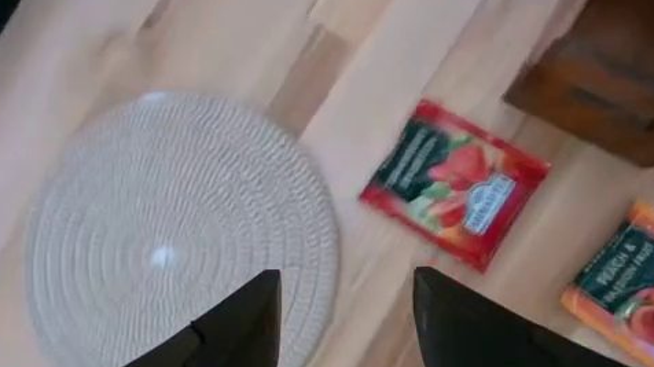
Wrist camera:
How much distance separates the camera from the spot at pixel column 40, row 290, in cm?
25.9 cm.
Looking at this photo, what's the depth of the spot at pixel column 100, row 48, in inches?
11.4 in.
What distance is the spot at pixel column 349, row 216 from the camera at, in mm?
246 mm.
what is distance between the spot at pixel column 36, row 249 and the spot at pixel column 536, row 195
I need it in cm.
29.1 cm.
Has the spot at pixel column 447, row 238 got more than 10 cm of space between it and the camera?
Yes.
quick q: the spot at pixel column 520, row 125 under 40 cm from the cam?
Yes.
